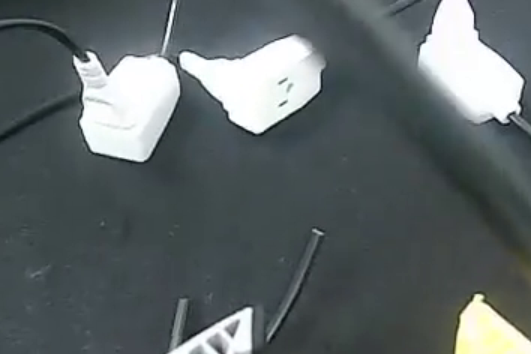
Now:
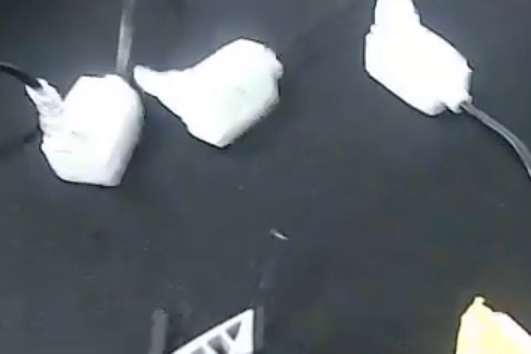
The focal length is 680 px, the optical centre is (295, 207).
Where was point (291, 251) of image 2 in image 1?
[326, 248]
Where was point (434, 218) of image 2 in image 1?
[475, 230]
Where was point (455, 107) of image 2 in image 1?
[502, 117]
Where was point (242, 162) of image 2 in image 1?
[279, 152]
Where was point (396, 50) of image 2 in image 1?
[450, 59]
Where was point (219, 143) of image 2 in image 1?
[257, 130]
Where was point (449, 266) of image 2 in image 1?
[488, 281]
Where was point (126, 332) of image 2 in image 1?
[147, 315]
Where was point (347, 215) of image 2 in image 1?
[384, 218]
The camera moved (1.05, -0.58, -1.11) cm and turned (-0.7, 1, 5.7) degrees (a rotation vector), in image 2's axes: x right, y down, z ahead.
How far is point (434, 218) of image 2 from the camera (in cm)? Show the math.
In image 1: (475, 230)
Lens distortion: small
Corrected for the turn = (475, 230) rotated by (0.7, -1, -5.7) degrees = (463, 204)
Shift in x = 463 - 434 = 29 px
Pixels from centre = 463 - 295 = 168 px
Depth = (focal length * move right - pixels from centre * move ahead) / shift = (680 * 1.05 - 168 * (-1.11)) / 29 = (714 - (-186.48)) / 29 = 900.48 / 29 = 31.1 cm
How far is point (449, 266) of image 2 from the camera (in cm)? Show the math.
In image 1: (488, 281)
Lens distortion: small
Corrected for the turn = (488, 281) rotated by (0.7, -1, -5.7) degrees = (481, 253)
Shift in x = 481 - 449 = 32 px
Pixels from centre = 481 - 295 = 186 px
Depth = (focal length * move right - pixels from centre * move ahead) / shift = (680 * 1.05 - 186 * (-1.11)) / 32 = (714 - (-206.46)) / 32 = 920.46 / 32 = 28.8 cm
